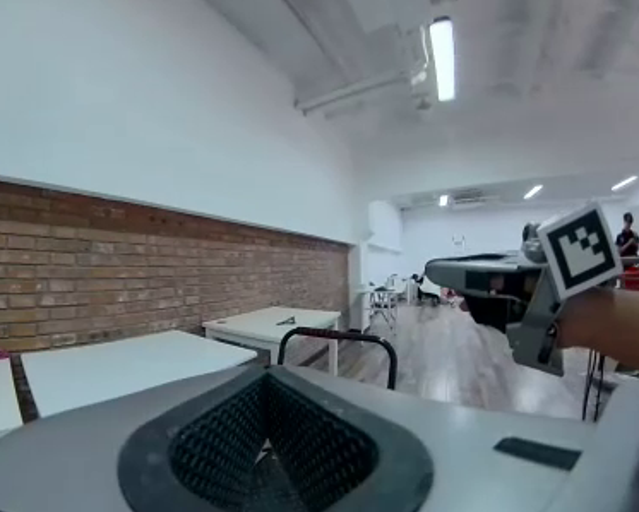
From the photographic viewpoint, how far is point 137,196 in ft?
3.104

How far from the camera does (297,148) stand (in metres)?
2.363

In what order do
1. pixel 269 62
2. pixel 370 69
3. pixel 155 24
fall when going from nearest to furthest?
pixel 155 24 → pixel 269 62 → pixel 370 69

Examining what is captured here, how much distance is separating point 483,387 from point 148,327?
259.0 cm

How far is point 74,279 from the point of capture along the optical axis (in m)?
0.774

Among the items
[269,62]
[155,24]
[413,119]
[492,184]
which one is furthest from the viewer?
[413,119]

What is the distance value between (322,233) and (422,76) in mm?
1795

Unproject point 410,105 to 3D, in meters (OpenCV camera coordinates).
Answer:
(1.326, -2.038, 3.273)

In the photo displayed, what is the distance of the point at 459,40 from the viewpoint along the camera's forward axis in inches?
80.81

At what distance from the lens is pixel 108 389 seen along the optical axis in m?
0.530

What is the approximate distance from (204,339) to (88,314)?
0.552m

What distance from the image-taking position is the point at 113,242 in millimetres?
949

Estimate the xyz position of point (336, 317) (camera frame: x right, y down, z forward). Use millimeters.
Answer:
(128, 437, 1842)

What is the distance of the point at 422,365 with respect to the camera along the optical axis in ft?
8.682

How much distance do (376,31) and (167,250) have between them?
2.626 meters

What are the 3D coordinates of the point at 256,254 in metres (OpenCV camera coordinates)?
(-0.484, -0.011, 1.945)

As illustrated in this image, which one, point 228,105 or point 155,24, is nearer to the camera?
point 155,24

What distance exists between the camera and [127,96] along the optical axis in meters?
0.856

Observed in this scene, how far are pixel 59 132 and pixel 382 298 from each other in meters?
4.559

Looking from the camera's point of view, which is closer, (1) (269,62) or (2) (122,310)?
(2) (122,310)

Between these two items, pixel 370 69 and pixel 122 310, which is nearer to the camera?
pixel 122 310

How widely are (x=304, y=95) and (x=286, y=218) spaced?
1.474 meters

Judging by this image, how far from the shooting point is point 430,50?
178.4cm
